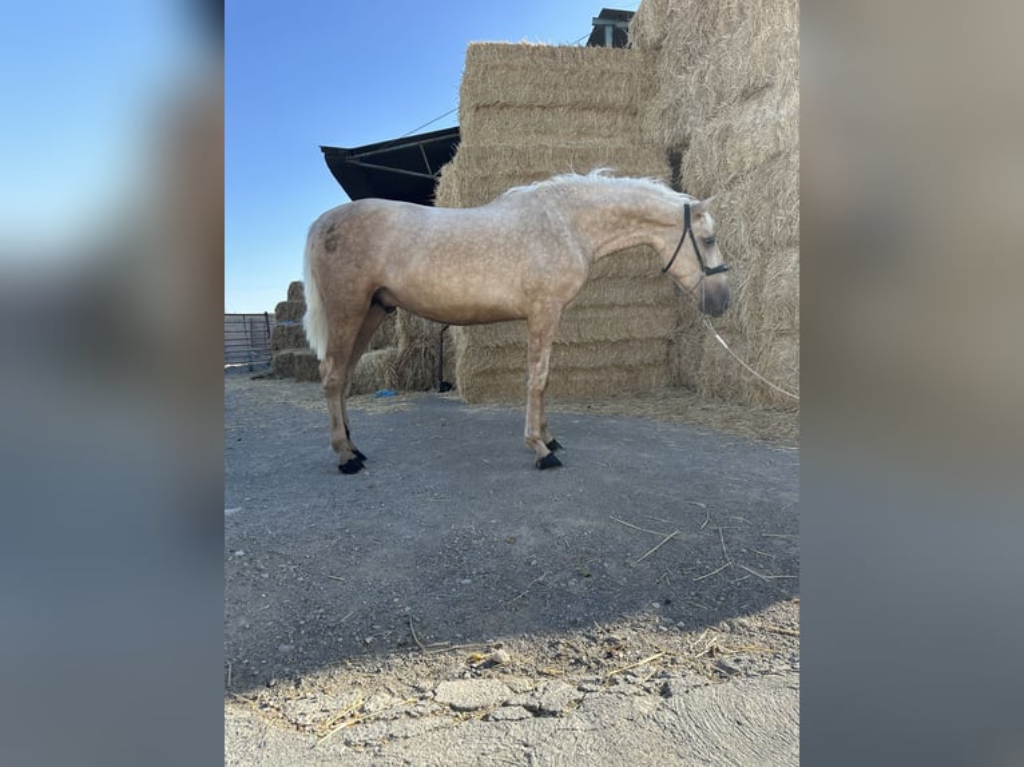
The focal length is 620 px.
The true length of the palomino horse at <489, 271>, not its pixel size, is eight feet.
